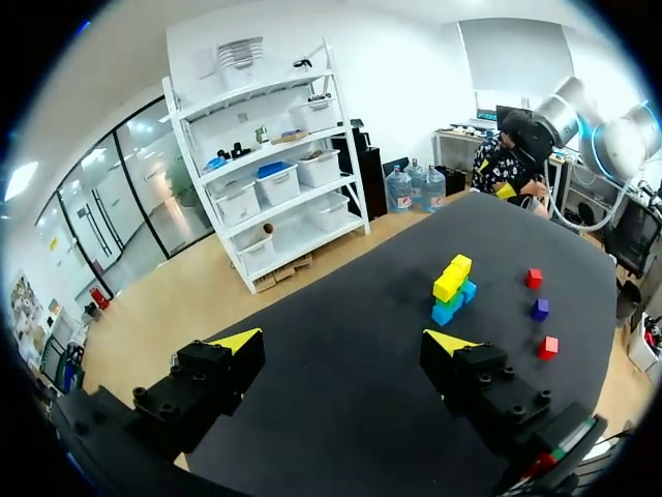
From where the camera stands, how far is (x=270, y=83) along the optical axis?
1.026 m

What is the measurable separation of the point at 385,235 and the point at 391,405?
5.518 ft

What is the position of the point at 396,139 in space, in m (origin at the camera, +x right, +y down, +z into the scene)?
(0.615, -1.257, 2.122)

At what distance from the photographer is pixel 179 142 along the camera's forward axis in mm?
892

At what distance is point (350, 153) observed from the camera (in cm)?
153.2

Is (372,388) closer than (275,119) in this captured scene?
Yes

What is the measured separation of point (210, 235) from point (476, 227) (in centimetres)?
306.6

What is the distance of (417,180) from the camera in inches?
76.42

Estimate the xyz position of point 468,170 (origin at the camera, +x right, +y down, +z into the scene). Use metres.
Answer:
(1.854, -1.207, 2.627)

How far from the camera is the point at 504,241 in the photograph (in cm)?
48.2

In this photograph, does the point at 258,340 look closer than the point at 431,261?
Yes

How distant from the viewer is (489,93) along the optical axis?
6.066 ft

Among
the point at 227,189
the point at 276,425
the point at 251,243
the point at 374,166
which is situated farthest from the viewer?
the point at 374,166

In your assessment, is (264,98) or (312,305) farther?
(264,98)

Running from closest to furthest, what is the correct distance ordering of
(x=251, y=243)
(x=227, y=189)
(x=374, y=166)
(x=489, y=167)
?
(x=489, y=167), (x=227, y=189), (x=251, y=243), (x=374, y=166)

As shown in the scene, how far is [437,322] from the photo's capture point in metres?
0.361

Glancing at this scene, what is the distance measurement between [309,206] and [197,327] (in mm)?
1382

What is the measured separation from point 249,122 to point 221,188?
59.3cm

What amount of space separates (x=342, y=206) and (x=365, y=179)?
36.7 cm

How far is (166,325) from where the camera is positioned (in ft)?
4.675

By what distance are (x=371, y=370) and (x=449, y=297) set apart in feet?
0.572

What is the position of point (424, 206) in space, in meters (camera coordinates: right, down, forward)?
(0.834, -0.464, 2.031)

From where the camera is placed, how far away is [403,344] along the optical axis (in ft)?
1.129
